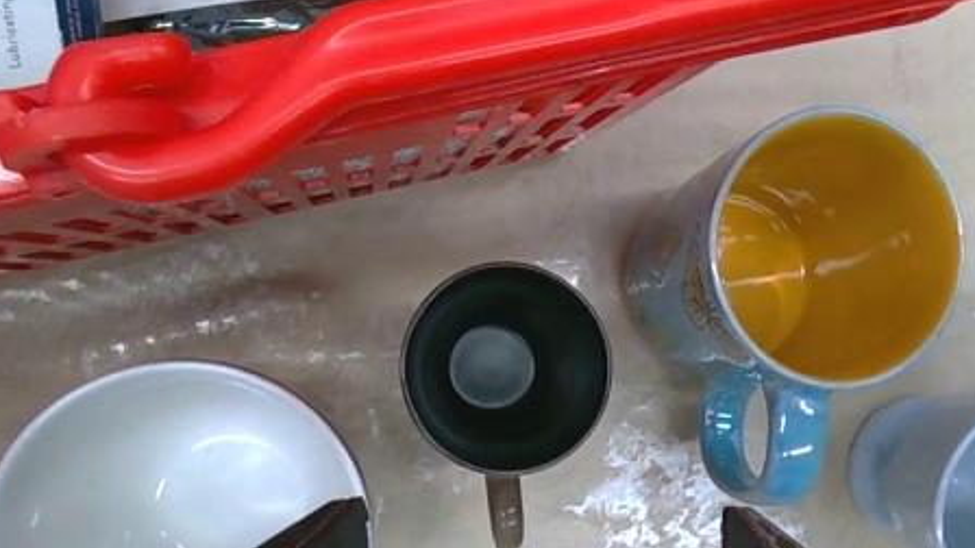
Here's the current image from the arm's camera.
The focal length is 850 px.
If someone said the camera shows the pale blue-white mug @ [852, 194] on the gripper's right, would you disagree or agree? agree
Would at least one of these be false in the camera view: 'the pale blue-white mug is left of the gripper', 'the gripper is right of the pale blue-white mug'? yes
